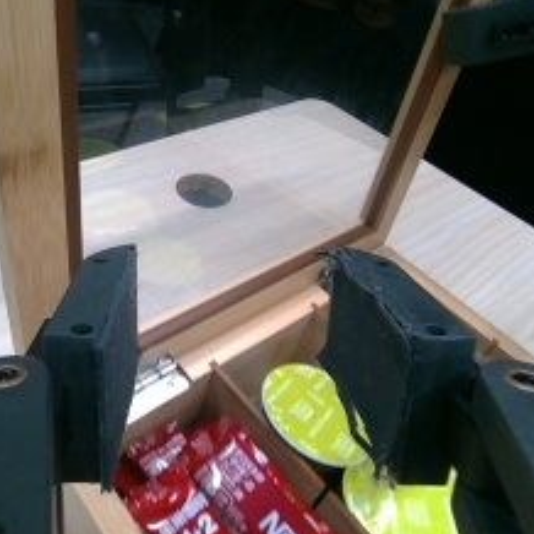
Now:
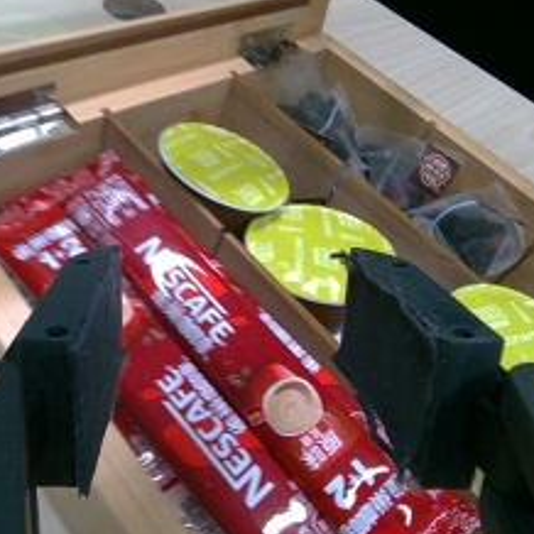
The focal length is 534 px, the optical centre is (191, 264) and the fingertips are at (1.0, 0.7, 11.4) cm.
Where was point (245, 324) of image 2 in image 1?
out of view
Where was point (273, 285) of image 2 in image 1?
out of view
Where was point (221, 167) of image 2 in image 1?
[316, 419]
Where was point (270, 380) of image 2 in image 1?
out of view
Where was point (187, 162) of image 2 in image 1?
[288, 419]
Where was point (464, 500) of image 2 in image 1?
out of view
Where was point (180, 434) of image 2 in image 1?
out of view
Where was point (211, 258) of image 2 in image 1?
[318, 519]
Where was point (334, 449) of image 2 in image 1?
out of view
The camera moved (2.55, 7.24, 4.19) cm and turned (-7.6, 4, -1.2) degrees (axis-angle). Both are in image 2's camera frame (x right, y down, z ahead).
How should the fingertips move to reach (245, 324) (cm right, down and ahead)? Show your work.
Same point in image 1: out of view, so can't triangulate
Estimated depth ≈ 14.9 cm
Right of the camera = (x - centre x) × depth / focal length = (245 - 191) × 14.9 / 534 = 1.5 cm
Down from the camera = (y - centre y) × depth / focal length = (324 - 264) × 14.9 / 534 = 1.7 cm
From the fingertips = (right, down, depth) - fingertips = (1.5, 1.7, 14.9) - (1.0, 0.7, 11.4) = (0.5, 1.0, 3.5) cm
Would closing now pinch that exact spot? no
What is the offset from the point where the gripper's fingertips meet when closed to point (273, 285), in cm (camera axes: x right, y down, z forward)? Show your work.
Same point in image 1: out of view, so can't triangulate
Estimated depth ≈ 16.9 cm
Right of the camera = (x - centre x) × depth / focal length = (273 - 191) × 16.9 / 534 = 2.6 cm
Down from the camera = (y - centre y) × depth / focal length = (285 - 264) × 16.9 / 534 = 0.7 cm
From the fingertips = (right, down, depth) - fingertips = (2.6, 0.7, 16.9) - (1.0, 0.7, 11.4) = (1.6, 0.0, 5.5) cm
Would closing now pinch that exact spot? no
